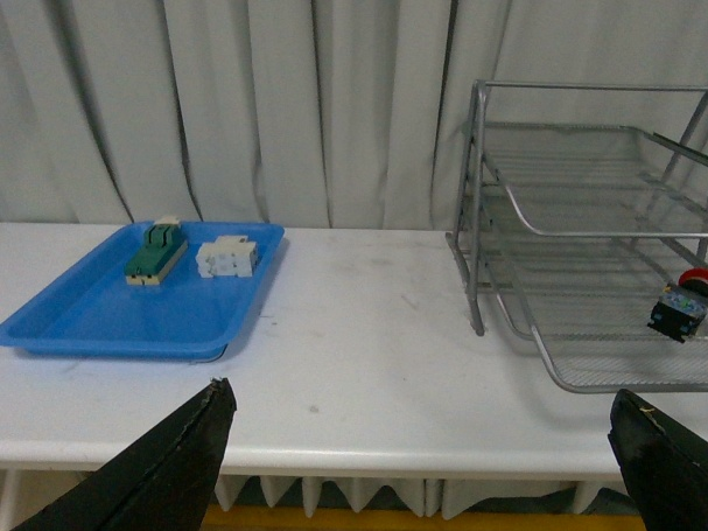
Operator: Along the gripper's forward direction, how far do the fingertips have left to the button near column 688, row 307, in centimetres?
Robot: 25.4 cm
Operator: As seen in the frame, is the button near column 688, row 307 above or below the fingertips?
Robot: above
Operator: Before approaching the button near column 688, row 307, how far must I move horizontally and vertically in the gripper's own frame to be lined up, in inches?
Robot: 10.3 in right; 5.6 in down
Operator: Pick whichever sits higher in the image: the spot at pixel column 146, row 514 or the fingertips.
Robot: the fingertips
